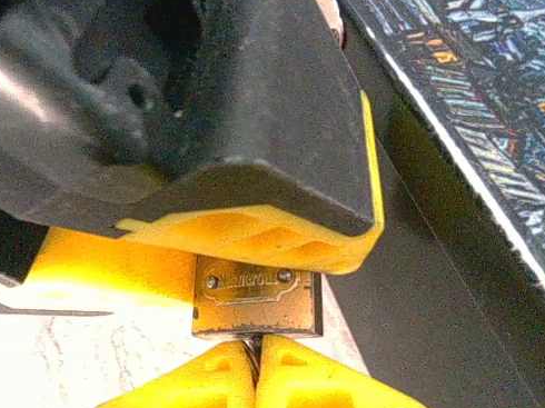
> by how far is the padlock @ (256, 295) above or below the gripper axis in the wrist cam image
Seen from the wrist camera, the padlock @ (256, 295) sits off the gripper axis vertically, at 1.3 centimeters up.
> Robot, how far are your fingertips from the key @ (250, 348)?
From the fingertips, the distance to the key @ (250, 348) comes to 0.7 centimeters.
> How far away along the pointing direction is the padlock @ (256, 295) from the gripper fingertips?
In the pointing direction, the distance still to close between the jaws and the padlock @ (256, 295) is 0.7 centimeters.
